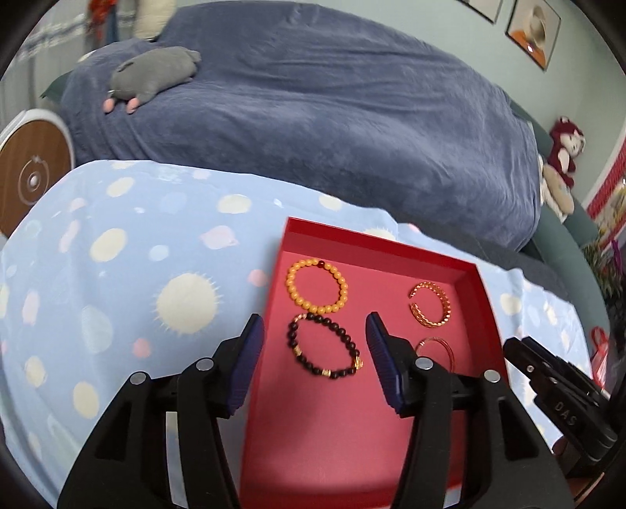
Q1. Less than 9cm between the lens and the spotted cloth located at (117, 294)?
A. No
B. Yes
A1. A. No

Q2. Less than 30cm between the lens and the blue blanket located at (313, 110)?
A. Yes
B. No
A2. B. No

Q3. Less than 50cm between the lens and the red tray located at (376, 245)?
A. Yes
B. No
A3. A. Yes

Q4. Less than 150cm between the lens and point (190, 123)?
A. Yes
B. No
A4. A. Yes

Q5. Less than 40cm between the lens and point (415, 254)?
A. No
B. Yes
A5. B. Yes

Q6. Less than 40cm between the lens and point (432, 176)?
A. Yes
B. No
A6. B. No

